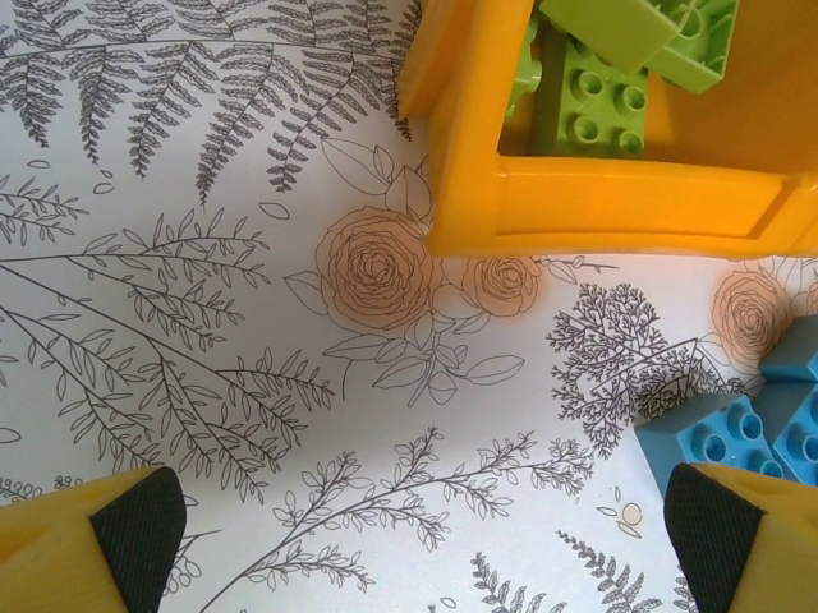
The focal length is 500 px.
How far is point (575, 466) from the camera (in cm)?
16.2
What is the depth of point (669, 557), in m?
0.166
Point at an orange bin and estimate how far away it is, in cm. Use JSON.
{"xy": [722, 185], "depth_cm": 13.9}
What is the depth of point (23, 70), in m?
0.137
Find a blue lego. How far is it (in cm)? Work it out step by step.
Position in the image: (713, 428)
Edge pixels: (653, 473), (762, 426)
Size in the image = √((762 - 653)² + (473 - 426)²) = 119 px
Physical size ≈ 3.6 cm
Distance = focal length · physical size / size in the image = 500 · 3.6 / 119 = 15.1 cm
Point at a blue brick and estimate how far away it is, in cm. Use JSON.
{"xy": [785, 408], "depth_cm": 17.0}
